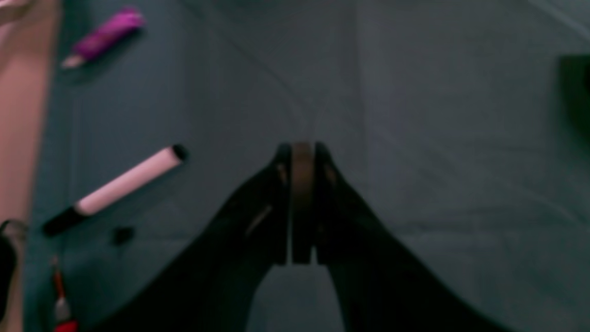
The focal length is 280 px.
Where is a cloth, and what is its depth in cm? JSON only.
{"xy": [417, 81], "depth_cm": 21.9}
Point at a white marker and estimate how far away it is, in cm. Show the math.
Position in the image: (169, 158)
Endpoints: (44, 232), (184, 148)
Span in pixels = sqrt((184 - 44)**2 + (232 - 148)**2) = 163 px
True span ~ 15.1 cm
Depth = focal length * true span / span in pixels = 280 * 15.1 / 163 = 25.9 cm
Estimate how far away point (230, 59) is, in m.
0.252
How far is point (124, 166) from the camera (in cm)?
25.7
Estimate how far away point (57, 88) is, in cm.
27.8
